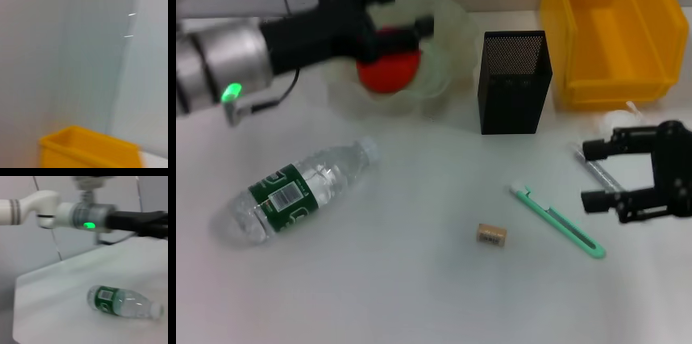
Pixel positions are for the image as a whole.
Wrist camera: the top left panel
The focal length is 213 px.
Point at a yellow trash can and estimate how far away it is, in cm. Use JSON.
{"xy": [88, 151], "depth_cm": 55.6}
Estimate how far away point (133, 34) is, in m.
0.783
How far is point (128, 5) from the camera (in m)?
0.701
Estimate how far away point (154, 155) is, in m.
0.752
